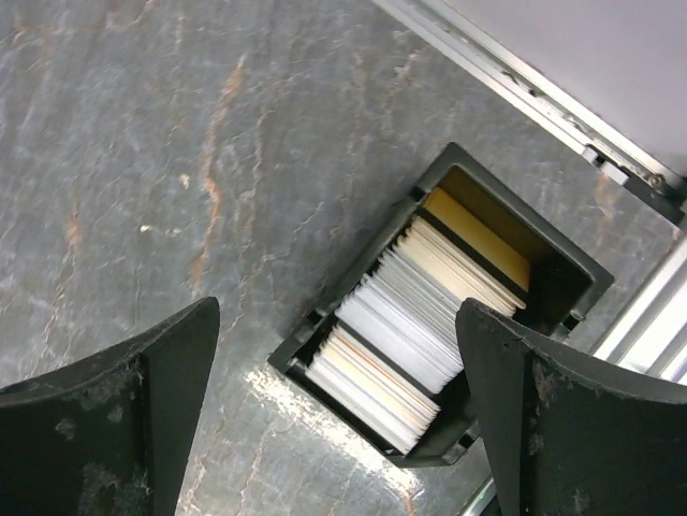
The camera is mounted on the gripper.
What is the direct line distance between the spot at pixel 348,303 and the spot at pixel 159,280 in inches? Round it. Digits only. 6
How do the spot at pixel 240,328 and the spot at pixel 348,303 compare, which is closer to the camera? spot at pixel 348,303
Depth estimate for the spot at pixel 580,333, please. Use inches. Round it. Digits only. 12
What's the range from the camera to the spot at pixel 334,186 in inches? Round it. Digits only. 12
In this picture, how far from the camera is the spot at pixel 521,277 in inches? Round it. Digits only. 11
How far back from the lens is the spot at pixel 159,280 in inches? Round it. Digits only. 13
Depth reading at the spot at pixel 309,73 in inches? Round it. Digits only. 12
